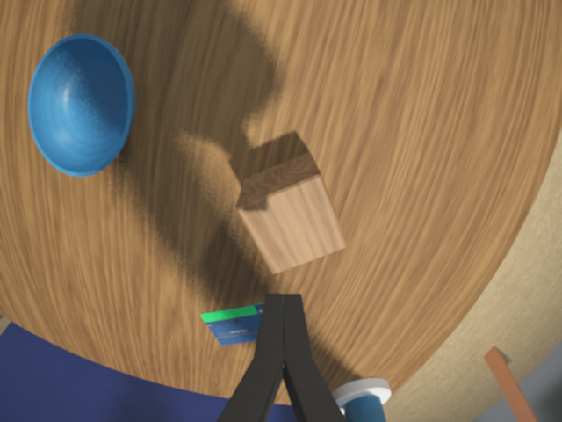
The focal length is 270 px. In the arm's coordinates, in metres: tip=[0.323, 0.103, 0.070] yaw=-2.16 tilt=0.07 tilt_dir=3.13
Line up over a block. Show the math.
Block: pixel (291, 214)
Spot straight below the gripper: (280, 229)
Error right in the picture ≈ 0.006 m
Error up in the picture ≈ 0.009 m
Picture right, in the arm's axes = (cos(yaw), sin(yaw)) = (cos(-2.16), sin(-2.16)) = (-0.556, -0.831)
Picture up, in the arm's axes = (-sin(yaw), cos(yaw)) = (0.831, -0.556)
Move = error right · picture right + error up · picture up = 0.006 · (-0.556, -0.831) + 0.009 · (0.831, -0.556) = (0.004, -0.010) m
New position = tip + move = (0.323, 0.103) + (0.004, -0.010) = (0.327, 0.093) m
Length of the move = √(0.004² + (-0.010)²) = 0.011 m
Already lined up (within 0.02 m)? 0.011 < 0.02, so yes
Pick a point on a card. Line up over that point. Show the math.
Card: pixel (235, 323)
Spot straight below the gripper: (280, 229)
Error right in the picture ≈ -0.043 m
Error up in the picture ≈ -0.138 m
Picture right, in the arm's axes = (cos(yaw), sin(yaw)) = (cos(-2.16), sin(-2.16)) = (-0.556, -0.831)
Picture up, in the arm's axes = (-sin(yaw), cos(yaw)) = (0.831, -0.556)
Move = error right · picture right + error up · picture up = -0.043 · (-0.556, -0.831) + (-0.138) · (0.831, -0.556) = (-0.091, 0.112) m
New position = tip + move = (0.323, 0.103) + (-0.091, 0.112) = (0.232, 0.215) m
Length of the move = √((-0.091)² + 0.112²) = 0.144 m
Already lined up (within 0.02 m)? 0.144 ≥ 0.02, so no
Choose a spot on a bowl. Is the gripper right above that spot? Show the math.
Bowl: pixel (82, 105)
Spot straight below the gripper: (280, 229)
Error right in the picture ≈ -0.148 m
Error up in the picture ≈ 0.077 m
Picture right, in the arm's axes = (cos(yaw), sin(yaw)) = (cos(-2.16), sin(-2.16)) = (-0.556, -0.831)
Picture up, in the arm's axes = (-sin(yaw), cos(yaw)) = (0.831, -0.556)
Move = error right · picture right + error up · picture up = -0.148 · (-0.556, -0.831) + 0.077 · (0.831, -0.556) = (0.146, 0.080) m
New position = tip + move = (0.323, 0.103) + (0.146, 0.080) = (0.469, 0.183) m
Length of the move = √(0.146² + 0.080²) = 0.166 m
Lined up (within 0.02 m)? 0.166 ≥ 0.02, so no
